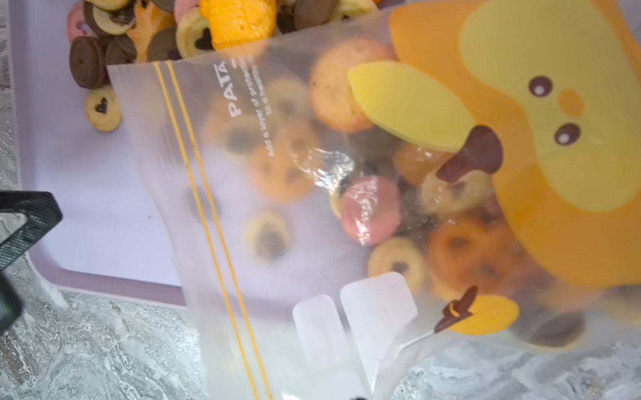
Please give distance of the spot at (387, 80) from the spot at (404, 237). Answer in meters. around 0.061 meters
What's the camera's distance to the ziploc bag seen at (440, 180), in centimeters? around 14.8 centimeters
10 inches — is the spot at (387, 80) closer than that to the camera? yes
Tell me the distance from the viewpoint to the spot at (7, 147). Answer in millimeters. around 246 millimeters
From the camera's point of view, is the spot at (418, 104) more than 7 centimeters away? yes
